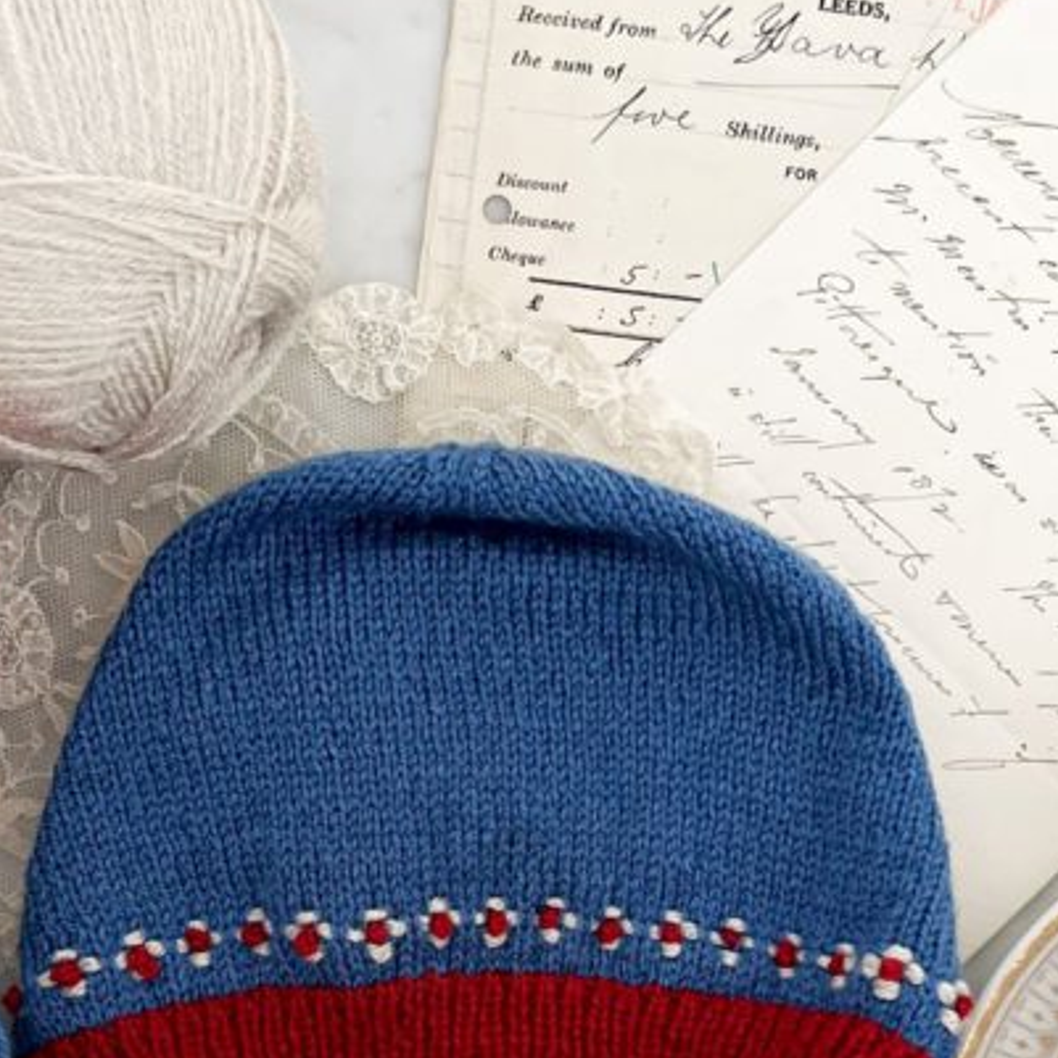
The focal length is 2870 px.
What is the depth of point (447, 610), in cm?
51.3
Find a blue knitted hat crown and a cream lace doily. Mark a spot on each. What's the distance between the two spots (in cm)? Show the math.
Blue knitted hat crown: pixel (497, 853), depth ≈ 51.6 cm
Cream lace doily: pixel (11, 763), depth ≈ 53.3 cm
Gap in the image plane ≈ 9.1 cm
Depth gap = 53.3 - 51.6 = 1.7 cm
Distance = sqrt(gap in the image plane^2 + depth gap^2) = sqrt(9.1^2 + 1.7^2) = 9.3 cm
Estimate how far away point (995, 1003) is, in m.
0.526
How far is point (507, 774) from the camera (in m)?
0.514
